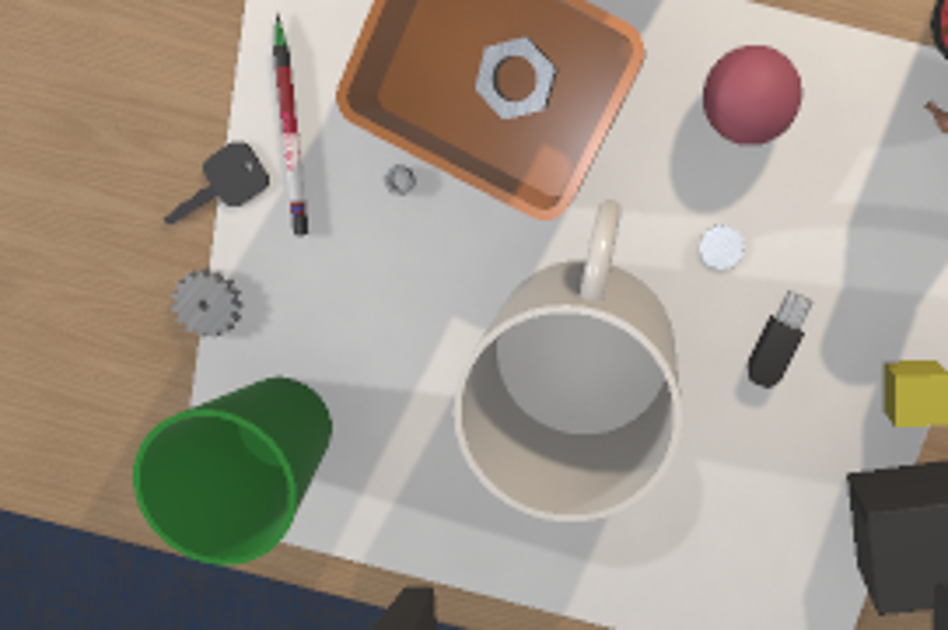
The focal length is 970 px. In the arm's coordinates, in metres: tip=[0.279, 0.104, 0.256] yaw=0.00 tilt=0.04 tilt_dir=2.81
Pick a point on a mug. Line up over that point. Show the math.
Mug: pixel (571, 390)
Where the gripper would land: (660, 264)
Offset right in the image ~ -0.045 m
Offset up in the image ~ -0.062 m
Image right, in the arm's axes = (cos(yaw), sin(yaw)) = (cos(0.00), sin(0.00)) = (1.000, 0.000)
Image up, in the arm's axes = (-sin(yaw), cos(yaw)) = (0.000, 1.000)
Move = offset right * image right + offset up * image up = -0.045 * (1.000, 0.000) + (-0.062) * (0.000, 1.000) = (-0.045, -0.062) m
Goal = tip + move = (0.279, 0.104) + (-0.045, -0.062) = (0.234, 0.042) m
Length of the move = sqrt((-0.045)**2 + (-0.062)**2) = 0.077 m
Already lined up (within 0.02 m)? 0.077 >= 0.02, so no
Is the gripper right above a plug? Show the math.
Plug: pixel (778, 341)
Where the gripper would land: (660, 264)
Offset right in the image ~ 0.055 m
Offset up in the image ~ -0.035 m
Image right, in the arm's axes = (cos(yaw), sin(yaw)) = (cos(0.00), sin(0.00)) = (1.000, 0.000)
Image up, in the arm's axes = (-sin(yaw), cos(yaw)) = (0.000, 1.000)
Move = offset right * image right + offset up * image up = 0.055 * (1.000, 0.000) + (-0.035) * (0.000, 1.000) = (0.055, -0.035) m
Goal = tip + move = (0.279, 0.104) + (0.055, -0.035) = (0.334, 0.069) m
Length of the move = sqrt(0.055**2 + (-0.035)**2) = 0.065 m
Lined up (within 0.02 m)? 0.065 >= 0.02, so no
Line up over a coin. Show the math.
Coin: pixel (722, 246)
Where the gripper would land: (660, 264)
Offset right in the image ~ 0.029 m
Offset up in the image ~ 0.008 m
Image right, in the arm's axes = (cos(yaw), sin(yaw)) = (cos(0.00), sin(0.00)) = (1.000, 0.000)
Image up, in the arm's axes = (-sin(yaw), cos(yaw)) = (0.000, 1.000)
Move = offset right * image right + offset up * image up = 0.029 * (1.000, 0.000) + 0.008 * (0.000, 1.000) = (0.029, 0.008) m
Goal = tip + move = (0.279, 0.104) + (0.029, 0.008) = (0.308, 0.112) m
Length of the move = sqrt(0.029**2 + 0.008**2) = 0.030 m
Already lined up (within 0.02 m)? 0.030 >= 0.02, so no
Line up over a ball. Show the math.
Ball: pixel (753, 96)
Where the gripper would land: (660, 264)
Offset right in the image ~ 0.039 m
Offset up in the image ~ 0.078 m
Image right, in the arm's axes = (cos(yaw), sin(yaw)) = (cos(0.00), sin(0.00)) = (1.000, 0.000)
Image up, in the arm's axes = (-sin(yaw), cos(yaw)) = (0.000, 1.000)
Move = offset right * image right + offset up * image up = 0.039 * (1.000, 0.000) + 0.078 * (0.000, 1.000) = (0.039, 0.078) m
Goal = tip + move = (0.279, 0.104) + (0.039, 0.078) = (0.318, 0.182) m
Length of the move = sqrt(0.039**2 + 0.078**2) = 0.087 m
Already lined up (within 0.02 m)? 0.087 >= 0.02, so no
